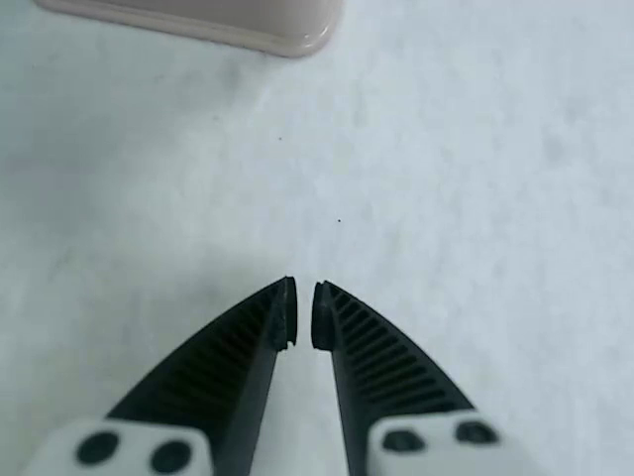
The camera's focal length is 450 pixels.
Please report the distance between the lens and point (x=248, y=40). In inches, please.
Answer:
Its depth is about 7.2 inches.
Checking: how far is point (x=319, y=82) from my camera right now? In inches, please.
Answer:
That's 7.5 inches.
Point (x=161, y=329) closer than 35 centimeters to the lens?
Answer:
yes
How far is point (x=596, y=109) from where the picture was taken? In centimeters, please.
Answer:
18.7 centimeters or so.
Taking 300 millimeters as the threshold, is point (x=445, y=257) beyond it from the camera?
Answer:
no
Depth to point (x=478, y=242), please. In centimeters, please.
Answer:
16.7 centimeters or so.
